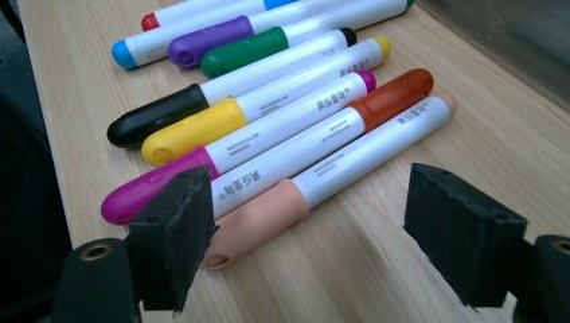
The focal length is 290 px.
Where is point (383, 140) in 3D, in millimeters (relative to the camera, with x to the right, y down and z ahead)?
(43, -9, 127)

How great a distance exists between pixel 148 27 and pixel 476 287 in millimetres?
189

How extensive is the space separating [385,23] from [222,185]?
0.475 ft

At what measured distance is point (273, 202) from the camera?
11.3cm

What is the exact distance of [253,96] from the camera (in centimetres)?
13.7

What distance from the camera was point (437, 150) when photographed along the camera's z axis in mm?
139

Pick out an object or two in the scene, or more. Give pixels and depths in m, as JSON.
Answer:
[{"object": "peach-capped marker", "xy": [269, 214], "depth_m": 0.112}]

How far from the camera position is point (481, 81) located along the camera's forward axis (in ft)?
0.52

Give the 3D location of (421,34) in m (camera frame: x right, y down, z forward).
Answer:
(0.083, -0.077, 0.177)

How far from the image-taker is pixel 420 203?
0.09 m

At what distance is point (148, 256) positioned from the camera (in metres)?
0.06

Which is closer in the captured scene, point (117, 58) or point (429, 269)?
point (429, 269)

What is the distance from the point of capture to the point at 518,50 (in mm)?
169

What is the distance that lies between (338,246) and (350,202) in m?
0.02

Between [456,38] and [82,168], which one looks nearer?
[82,168]

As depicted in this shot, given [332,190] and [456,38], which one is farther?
[456,38]

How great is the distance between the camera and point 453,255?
0.240 ft
